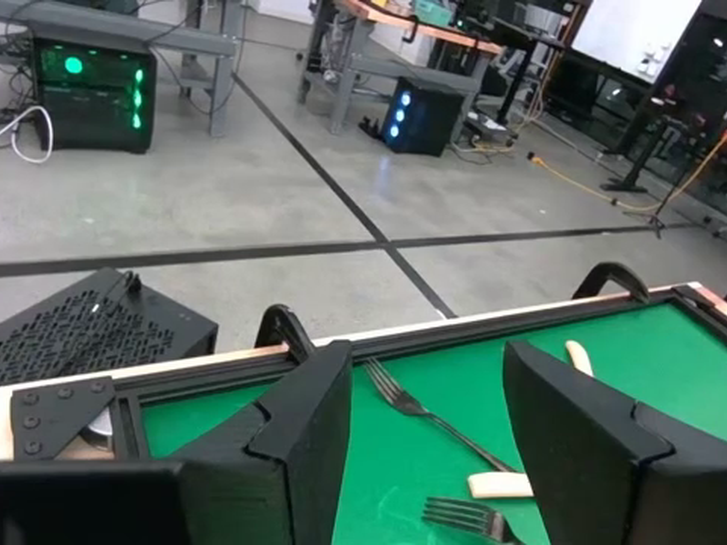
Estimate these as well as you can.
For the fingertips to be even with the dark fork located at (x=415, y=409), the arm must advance 12 inches.
